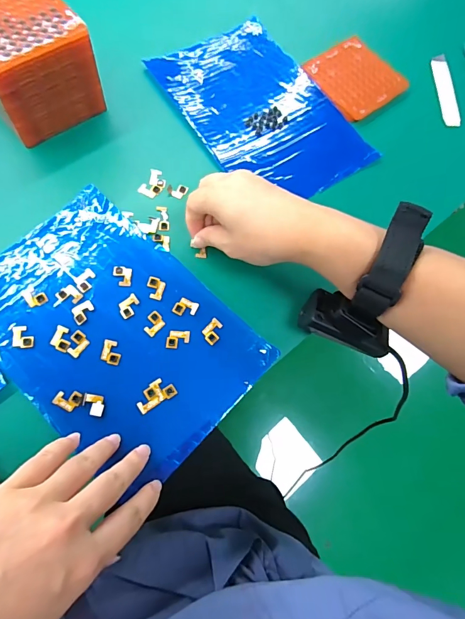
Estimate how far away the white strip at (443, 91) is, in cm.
41.5
